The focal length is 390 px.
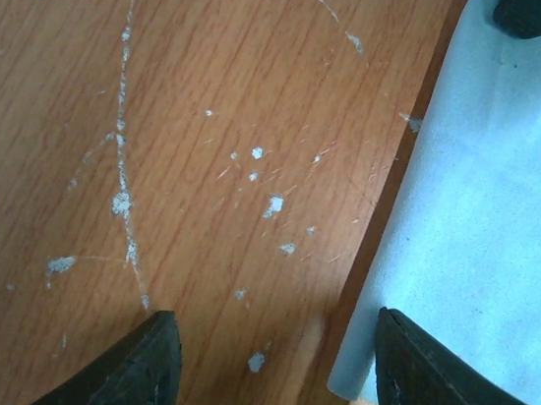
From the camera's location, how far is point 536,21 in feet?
0.354

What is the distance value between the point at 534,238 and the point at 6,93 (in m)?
0.152

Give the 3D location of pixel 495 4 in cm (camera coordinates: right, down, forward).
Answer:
(6.8, -6.0, 11.4)

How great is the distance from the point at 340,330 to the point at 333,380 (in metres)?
0.013

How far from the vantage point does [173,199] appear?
0.102m

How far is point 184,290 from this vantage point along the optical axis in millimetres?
100

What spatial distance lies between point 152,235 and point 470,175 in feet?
0.298

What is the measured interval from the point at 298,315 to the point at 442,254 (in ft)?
0.143

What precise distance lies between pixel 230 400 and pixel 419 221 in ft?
0.228

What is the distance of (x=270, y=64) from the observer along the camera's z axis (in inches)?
4.28

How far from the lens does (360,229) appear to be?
10.7cm

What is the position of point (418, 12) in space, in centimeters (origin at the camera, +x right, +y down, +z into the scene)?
(4.5, -5.8, 11.6)

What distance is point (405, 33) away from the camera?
115 mm

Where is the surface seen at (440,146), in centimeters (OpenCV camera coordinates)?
(4.9, -1.6, 11.0)

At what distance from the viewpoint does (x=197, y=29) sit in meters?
0.107

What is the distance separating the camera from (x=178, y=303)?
10.0cm

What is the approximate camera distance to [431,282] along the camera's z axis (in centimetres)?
10.6
